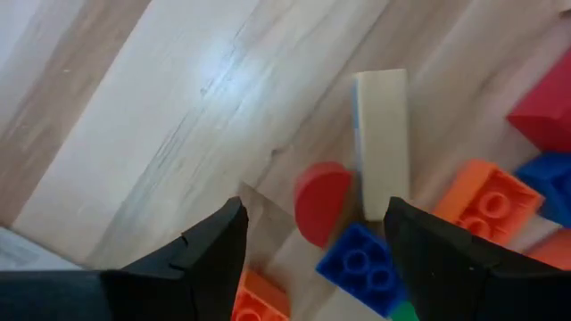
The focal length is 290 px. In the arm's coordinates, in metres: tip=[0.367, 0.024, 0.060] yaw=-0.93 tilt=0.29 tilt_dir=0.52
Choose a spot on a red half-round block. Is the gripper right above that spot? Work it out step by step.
Red half-round block: at (318, 201)
Going straight down, the gripper lands at: (308, 201)
Error right in the image ≈ 0.004 m
Error up in the image ≈ 0.001 m
Image right, in the arm's axes = (cos(yaw), sin(yaw)) = (cos(-0.93), sin(-0.93)) = (0.598, -0.802)
Image up, in the arm's axes = (-sin(yaw), cos(yaw)) = (0.802, 0.598)
Move = error right × image right + error up × image up = 0.004 × (0.598, -0.802) + 0.001 × (0.802, 0.598) = (0.003, -0.003) m
Goal = tip + move = (0.367, 0.024) + (0.003, -0.003) = (0.370, 0.021) m
Distance to move = √(0.003² + (-0.003)²) = 0.004 m
Lined up (within 0.02 m)? 0.004 < 0.02, so yes
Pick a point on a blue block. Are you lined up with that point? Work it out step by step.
Blue block: at (359, 266)
Going straight down, the gripper lands at: (308, 201)
Error right in the image ≈ 0.027 m
Error up in the image ≈ -0.036 m
Image right, in the arm's axes = (cos(yaw), sin(yaw)) = (cos(-0.93), sin(-0.93)) = (0.598, -0.802)
Image up, in the arm's axes = (-sin(yaw), cos(yaw)) = (0.802, 0.598)
Move = error right × image right + error up × image up = 0.027 × (0.598, -0.802) + (-0.036) × (0.802, 0.598) = (-0.013, -0.043) m
Goal = tip + move = (0.367, 0.024) + (-0.013, -0.043) = (0.354, -0.019) m
Distance to move = √((-0.013)² + (-0.043)²) = 0.045 m
Lined up (within 0.02 m)? 0.045 ≥ 0.02, so no
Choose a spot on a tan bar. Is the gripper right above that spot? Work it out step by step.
Tan bar: at (382, 142)
Going straight down, the gripper lands at: (308, 201)
Error right in the image ≈ 0.038 m
Error up in the image ≈ 0.027 m
Image right, in the arm's axes = (cos(yaw), sin(yaw)) = (cos(-0.93), sin(-0.93)) = (0.598, -0.802)
Image up, in the arm's axes = (-sin(yaw), cos(yaw)) = (0.802, 0.598)
Move = error right × image right + error up × image up = 0.038 × (0.598, -0.802) + 0.027 × (0.802, 0.598) = (0.044, -0.014) m
Goal = tip + move = (0.367, 0.024) + (0.044, -0.014) = (0.411, 0.010) m
Distance to move = √(0.044² + (-0.014)²) = 0.046 m
Lined up (within 0.02 m)? 0.046 ≥ 0.02, so no
